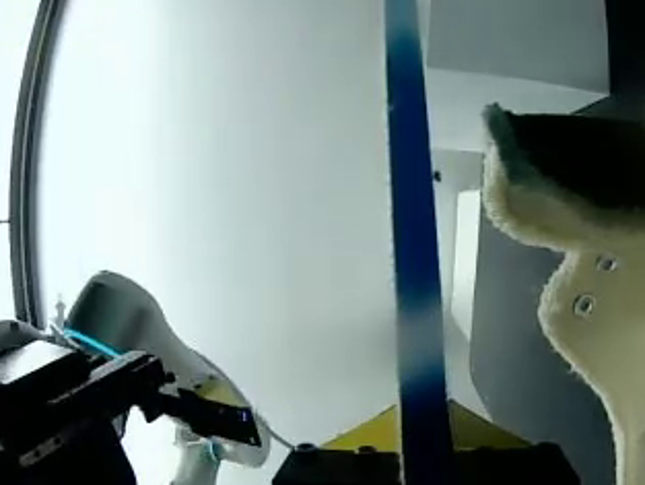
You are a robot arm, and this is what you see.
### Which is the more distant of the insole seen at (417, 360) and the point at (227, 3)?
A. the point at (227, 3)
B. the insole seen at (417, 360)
A

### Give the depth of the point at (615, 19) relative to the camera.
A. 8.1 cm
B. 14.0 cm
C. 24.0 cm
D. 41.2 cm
C

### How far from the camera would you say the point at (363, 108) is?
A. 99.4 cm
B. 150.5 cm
B

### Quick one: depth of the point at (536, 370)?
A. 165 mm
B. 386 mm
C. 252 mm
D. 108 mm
B

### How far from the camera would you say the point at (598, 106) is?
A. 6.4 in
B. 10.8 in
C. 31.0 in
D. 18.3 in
B

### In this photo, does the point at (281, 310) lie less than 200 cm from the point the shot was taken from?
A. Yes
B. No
A

